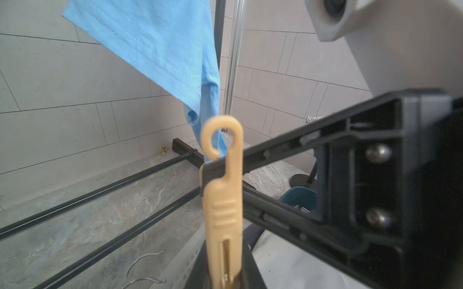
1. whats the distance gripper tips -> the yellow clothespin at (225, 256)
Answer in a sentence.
The distance from the fingertips to the yellow clothespin at (225, 256) is 2.9 cm.
